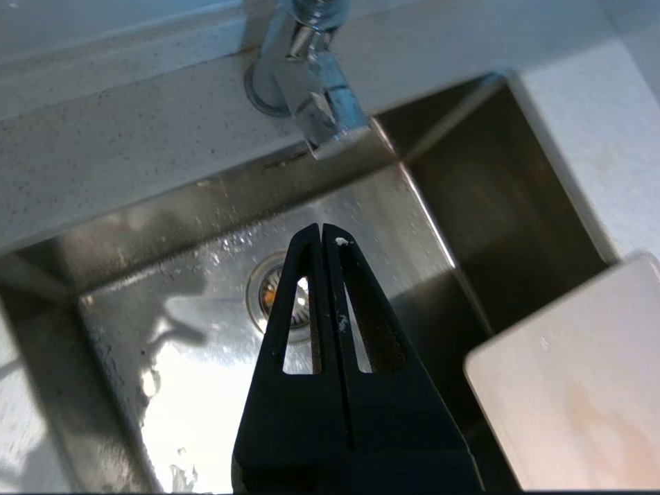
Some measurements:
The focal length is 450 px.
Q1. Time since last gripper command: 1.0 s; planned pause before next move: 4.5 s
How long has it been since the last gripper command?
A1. It has been 1.0 s since the last gripper command.

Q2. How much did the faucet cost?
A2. Can't tell from the photo.

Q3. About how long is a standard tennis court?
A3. A standard tennis court is about 23.8 metres (78 feet) long.

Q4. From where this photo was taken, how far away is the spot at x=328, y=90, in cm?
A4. roughly 26.5 cm

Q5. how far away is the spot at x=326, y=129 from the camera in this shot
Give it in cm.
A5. roughly 27.0 cm

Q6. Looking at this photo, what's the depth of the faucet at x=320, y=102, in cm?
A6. roughly 26.5 cm

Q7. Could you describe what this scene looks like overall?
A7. A black two-fingered gripper points down into a wet stainless steel sink set in a pale speckled counter. A chrome faucet stands at the back edge, and a light-coloured flat board with rounded corners sits at the lower right. Bright light reflects off the bottom of the basin.

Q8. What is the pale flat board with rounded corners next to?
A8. The metal sink basin.

